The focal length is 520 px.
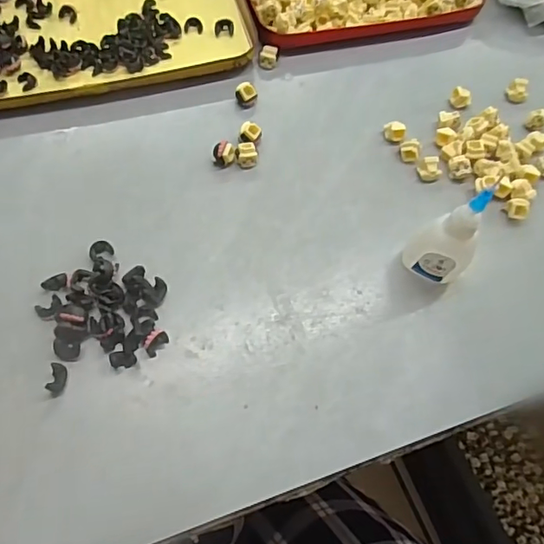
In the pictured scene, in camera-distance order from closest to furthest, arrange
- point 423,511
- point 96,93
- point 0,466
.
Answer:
point 0,466 < point 96,93 < point 423,511

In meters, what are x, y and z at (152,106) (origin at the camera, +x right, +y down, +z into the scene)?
(-0.091, -0.127, 0.384)

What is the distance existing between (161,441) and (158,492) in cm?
2.6

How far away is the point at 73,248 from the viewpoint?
0.331m

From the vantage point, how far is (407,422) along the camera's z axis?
31.1cm

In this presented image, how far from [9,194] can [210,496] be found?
9.27 inches

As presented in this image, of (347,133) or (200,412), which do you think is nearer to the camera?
(200,412)

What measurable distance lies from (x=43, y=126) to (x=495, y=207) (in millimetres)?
331

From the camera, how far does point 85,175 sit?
0.354 m

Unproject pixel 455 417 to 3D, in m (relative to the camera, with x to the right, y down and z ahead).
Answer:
(0.105, 0.084, 0.317)

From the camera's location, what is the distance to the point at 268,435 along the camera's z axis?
301 millimetres

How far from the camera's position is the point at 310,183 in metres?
0.370

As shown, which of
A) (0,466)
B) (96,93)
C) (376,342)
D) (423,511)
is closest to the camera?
(0,466)

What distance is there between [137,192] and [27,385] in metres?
0.143

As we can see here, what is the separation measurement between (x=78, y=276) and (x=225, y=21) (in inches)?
9.62

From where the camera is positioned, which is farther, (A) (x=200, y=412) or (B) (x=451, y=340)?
(B) (x=451, y=340)

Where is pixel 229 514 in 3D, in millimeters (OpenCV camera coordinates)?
(-23, 128, 284)

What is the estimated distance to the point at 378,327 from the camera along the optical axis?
33.2 centimetres

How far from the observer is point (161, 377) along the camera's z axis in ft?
1.001

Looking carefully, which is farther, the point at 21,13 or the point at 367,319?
the point at 21,13

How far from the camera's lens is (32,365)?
0.983 ft

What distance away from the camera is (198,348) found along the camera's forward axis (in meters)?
0.315

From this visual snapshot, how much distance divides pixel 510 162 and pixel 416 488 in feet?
2.574
